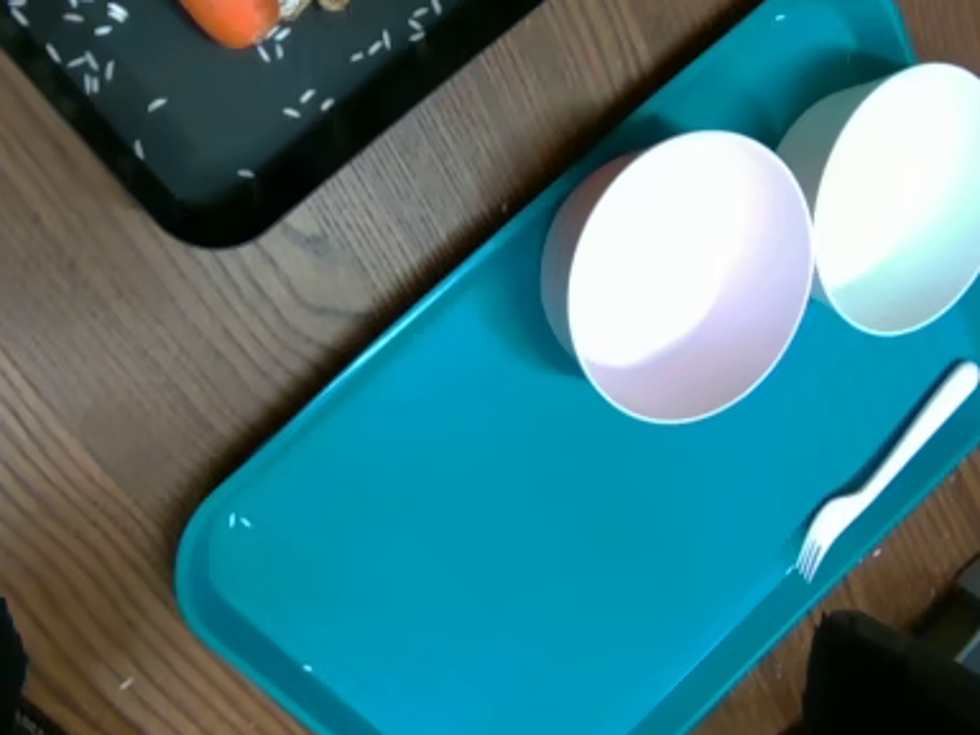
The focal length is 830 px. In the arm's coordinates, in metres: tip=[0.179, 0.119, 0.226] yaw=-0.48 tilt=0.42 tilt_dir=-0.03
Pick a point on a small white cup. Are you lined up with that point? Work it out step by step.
Small white cup: pixel (891, 151)
Spot straight below the gripper: (175, 271)
Offset right in the picture ≈ 0.326 m
Offset up in the picture ≈ 0.042 m
Picture right, in the arm's axes = (cos(yaw), sin(yaw)) = (cos(-0.48), sin(-0.48)) = (0.887, -0.462)
Picture up, in the arm's axes = (-sin(yaw), cos(yaw)) = (0.462, 0.887)
Move = offset right · picture right + offset up · picture up = 0.326 · (0.887, -0.462) + 0.042 · (0.462, 0.887) = (0.309, -0.113) m
Target = tip + move = (0.179, 0.119) + (0.309, -0.113) = (0.488, 0.006) m
Length of the move = √(0.309² + (-0.113)²) = 0.329 m
Lined up (within 0.02 m)? 0.329 ≥ 0.02, so no
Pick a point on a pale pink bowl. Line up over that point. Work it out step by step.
Pale pink bowl: pixel (677, 251)
Spot straight below the gripper: (175, 271)
Offset right in the picture ≈ 0.213 m
Offset up in the picture ≈ -0.001 m
Picture right, in the arm's axes = (cos(yaw), sin(yaw)) = (cos(-0.48), sin(-0.48)) = (0.887, -0.462)
Picture up, in the arm's axes = (-sin(yaw), cos(yaw)) = (0.462, 0.887)
Move = offset right · picture right + offset up · picture up = 0.213 · (0.887, -0.462) + (-0.001) · (0.462, 0.887) = (0.188, -0.099) m
Target = tip + move = (0.179, 0.119) + (0.188, -0.099) = (0.367, 0.020) m
Length of the move = √(0.188² + (-0.099)²) = 0.212 m
Already lined up (within 0.02 m)? 0.212 ≥ 0.02, so no
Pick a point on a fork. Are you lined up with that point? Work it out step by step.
Fork: pixel (835, 514)
Spot straight below the gripper: (175, 271)
Offset right in the picture ≈ 0.348 m
Offset up in the picture ≈ -0.158 m
Picture right, in the arm's axes = (cos(yaw), sin(yaw)) = (cos(-0.48), sin(-0.48)) = (0.887, -0.462)
Picture up, in the arm's axes = (-sin(yaw), cos(yaw)) = (0.462, 0.887)
Move = offset right · picture right + offset up · picture up = 0.348 · (0.887, -0.462) + (-0.158) · (0.462, 0.887) = (0.236, -0.301) m
Target = tip + move = (0.179, 0.119) + (0.236, -0.301) = (0.415, -0.182) m
Length of the move = √(0.236² + (-0.301)²) = 0.382 m
Lined up (within 0.02 m)? 0.382 ≥ 0.02, so no
